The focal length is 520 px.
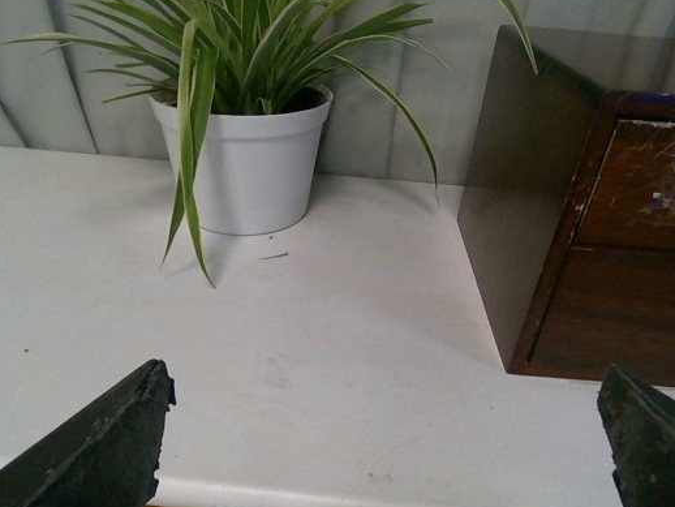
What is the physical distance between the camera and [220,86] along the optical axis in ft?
1.616

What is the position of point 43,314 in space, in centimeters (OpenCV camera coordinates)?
(-24.0, 5.0, 41.8)

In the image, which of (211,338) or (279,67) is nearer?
(211,338)

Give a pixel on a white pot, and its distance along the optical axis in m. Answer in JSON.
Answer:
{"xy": [245, 159], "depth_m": 0.489}

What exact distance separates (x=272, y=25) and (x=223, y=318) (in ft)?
0.780

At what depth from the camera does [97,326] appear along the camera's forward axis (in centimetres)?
40.8

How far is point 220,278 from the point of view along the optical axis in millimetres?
476

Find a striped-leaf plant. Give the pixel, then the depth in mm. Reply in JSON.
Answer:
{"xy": [240, 29], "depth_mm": 456}

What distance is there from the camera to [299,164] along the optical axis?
1.742 ft

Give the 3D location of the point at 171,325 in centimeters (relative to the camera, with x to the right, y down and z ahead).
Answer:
(-13.4, 5.8, 41.5)

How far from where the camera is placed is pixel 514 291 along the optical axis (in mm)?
388

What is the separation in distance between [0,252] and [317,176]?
1.220 feet

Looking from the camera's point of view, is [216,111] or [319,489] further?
[216,111]

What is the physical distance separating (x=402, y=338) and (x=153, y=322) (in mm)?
202

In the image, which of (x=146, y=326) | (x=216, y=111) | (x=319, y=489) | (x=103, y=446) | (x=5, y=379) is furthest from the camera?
(x=216, y=111)

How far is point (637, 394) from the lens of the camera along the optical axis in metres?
0.088

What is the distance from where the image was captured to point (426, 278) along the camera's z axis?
50.0 centimetres

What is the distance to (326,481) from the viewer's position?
297 mm

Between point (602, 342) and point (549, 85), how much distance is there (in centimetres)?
18.1
